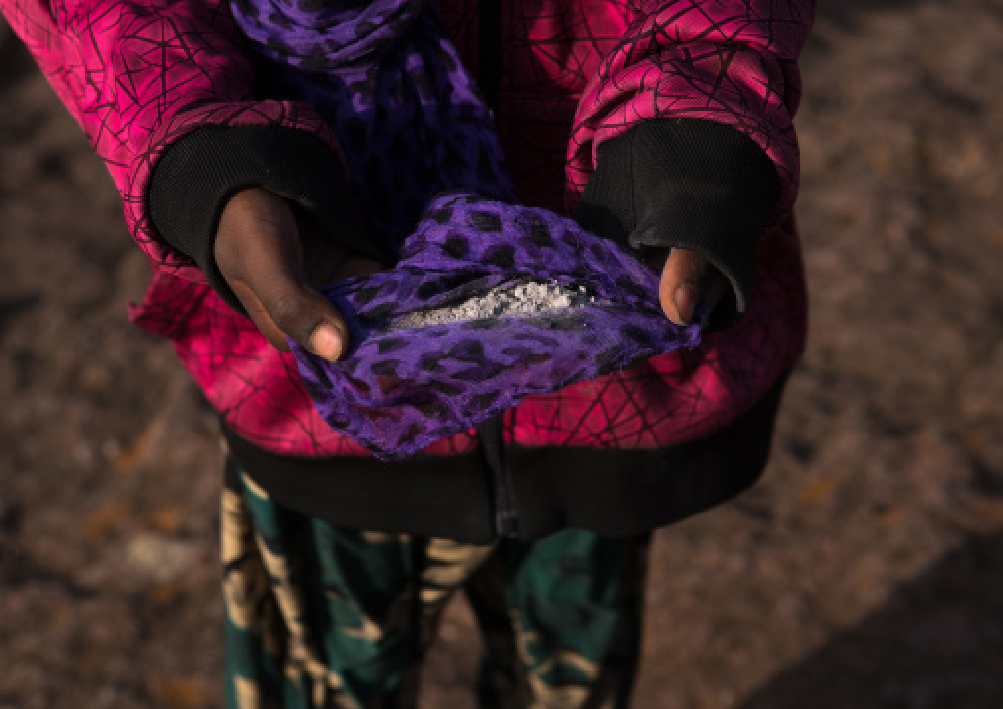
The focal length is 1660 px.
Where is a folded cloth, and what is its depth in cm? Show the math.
Position in the image: (484, 324)
Opposite edges: (307, 384), (650, 269)
Span in pixels = √((650 − 307)² + (384 − 269)²) = 362 px
Real span ≈ 17.2 cm
Distance from the camera = focal length × real span / span in pixels = 1660 × 17.2 / 362 = 78.9 cm
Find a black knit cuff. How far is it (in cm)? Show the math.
Position in the image: (239, 168)
Opposite edges: (151, 192), (348, 186)
Span in pixels = √((348 − 151)² + (192 − 186)²) = 197 px
Real span ≈ 9.3 cm
Distance from the camera = focal length × real span / span in pixels = 1660 × 9.3 / 197 = 78.4 cm
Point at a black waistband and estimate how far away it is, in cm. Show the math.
Position in the image: (532, 484)
Opposite edges: (259, 484), (761, 472)
Span in pixels = √((761 − 259)² + (484 − 472)²) = 502 px
Real span ≈ 29.6 cm
Distance from the camera = focal length × real span / span in pixels = 1660 × 29.6 / 502 = 97.9 cm
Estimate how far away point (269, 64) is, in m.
0.873
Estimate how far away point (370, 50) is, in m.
0.855
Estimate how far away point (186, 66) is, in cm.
81.9
